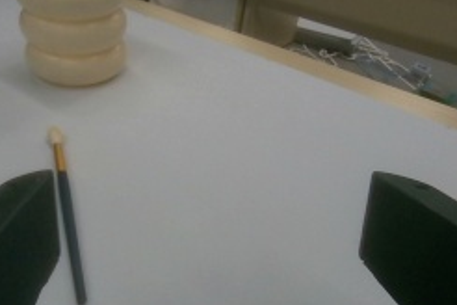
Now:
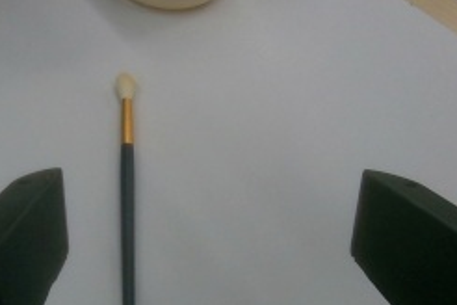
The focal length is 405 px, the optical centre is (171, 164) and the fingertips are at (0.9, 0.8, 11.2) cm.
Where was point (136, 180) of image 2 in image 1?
[73, 198]
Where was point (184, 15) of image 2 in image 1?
[97, 88]
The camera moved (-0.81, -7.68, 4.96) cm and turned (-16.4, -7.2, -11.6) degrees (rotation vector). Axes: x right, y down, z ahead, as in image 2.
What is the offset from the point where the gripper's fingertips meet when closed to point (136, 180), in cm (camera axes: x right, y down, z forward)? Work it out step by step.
Same point in image 1: (73, 198)
Lens distortion: small
Without the rotation = (73, 198) rotated by (16.4, 7.2, 11.6) degrees = (131, 67)
Disparity in y = 67 - 180 = -113 px
Pixels from centre = 67 - 164 = -97 px
Depth = (focal length * move down - pixels from centre * move ahead) / disparity = (405 * (-7.68) - (-97) * 4.96) / (-113) = (-3110.4 - (-481.12)) / (-113) = -2629.28 / (-113) = 23.3 cm
Right of the camera = (x - centre x) * depth / focal length = (136 - 171) * 23.3 / 405 = -2.0 cm
Down from the camera = (y - centre y) * depth / focal length = (180 - 164) * 23.3 / 405 = 0.9 cm
From the fingertips = (right, down, depth) - fingertips = (-2.0, 0.9, 23.3) - (0.9, 0.8, 11.2) = (-2.9, 0.1, 12.1) cm
Would the fingertips close on that exact spot? no
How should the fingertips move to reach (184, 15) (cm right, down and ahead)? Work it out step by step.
Same point in image 1: (97, 88)
Lens distortion: small
Without the rotation = (97, 88) rotated by (16.4, 7.2, 11.6) degrees = (174, -50)
Disparity in y = -50 - 15 = -65 px
Pixels from centre = -50 - 164 = -214 px
Depth = (focal length * move down - pixels from centre * move ahead) / disparity = (405 * (-7.68) - (-214) * 4.96) / (-65) = (-3110.4 - (-1061.44)) / (-65) = -2048.96 / (-65) = 31.5 cm
Right of the camera = (x - centre x) * depth / focal length = (184 - 171) * 31.5 / 405 = 1.0 cm
Down from the camera = (y - centre y) * depth / focal length = (15 - 164) * 31.5 / 405 = -11.6 cm
From the fingertips = (right, down, depth) - fingertips = (1.0, -11.6, 31.5) - (0.9, 0.8, 11.2) = (0.1, -12.4, 20.3) cm
Would the fingertips close on that exact spot? no
